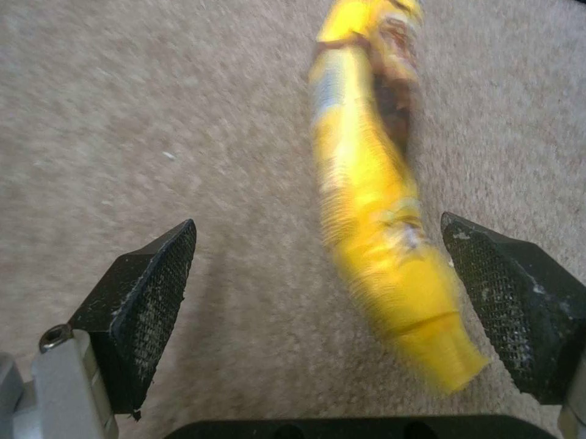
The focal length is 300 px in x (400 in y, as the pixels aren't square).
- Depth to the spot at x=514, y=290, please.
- Its depth is about 87 millimeters.
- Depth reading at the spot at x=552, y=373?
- That's 76 millimeters.
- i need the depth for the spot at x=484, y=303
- Roughly 101 millimeters.
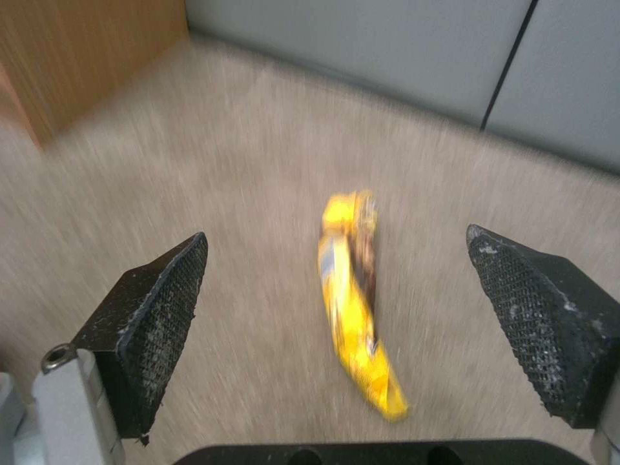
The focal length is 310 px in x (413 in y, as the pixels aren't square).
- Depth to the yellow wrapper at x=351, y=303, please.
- Its depth is about 264 millimeters.
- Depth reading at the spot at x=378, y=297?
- That's 290 millimeters.
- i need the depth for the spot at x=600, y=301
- Roughly 78 millimeters.
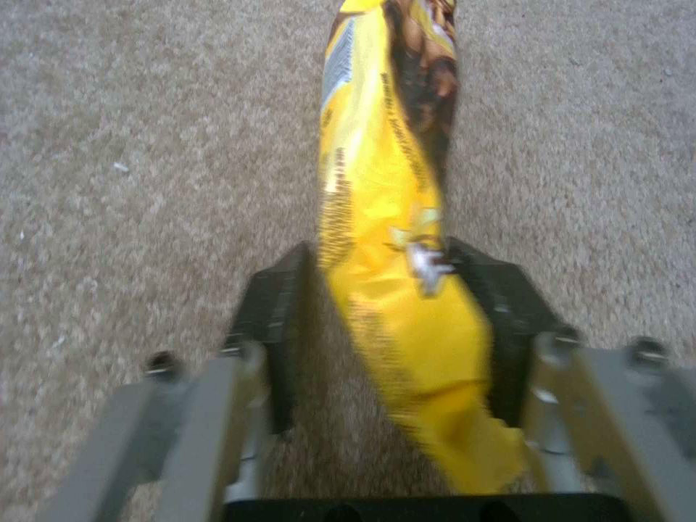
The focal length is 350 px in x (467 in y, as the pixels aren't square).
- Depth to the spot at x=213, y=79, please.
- Its depth is about 165 millimeters.
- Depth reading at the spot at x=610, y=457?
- That's 63 millimeters.
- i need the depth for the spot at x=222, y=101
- Roughly 161 millimeters.
